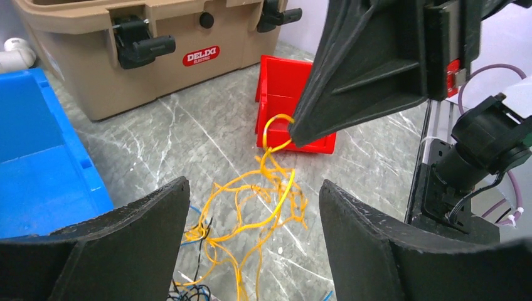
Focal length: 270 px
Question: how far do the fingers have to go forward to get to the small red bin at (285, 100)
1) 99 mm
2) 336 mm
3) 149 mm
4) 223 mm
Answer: 2)

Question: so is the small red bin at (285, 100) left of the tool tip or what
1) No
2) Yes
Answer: 1)

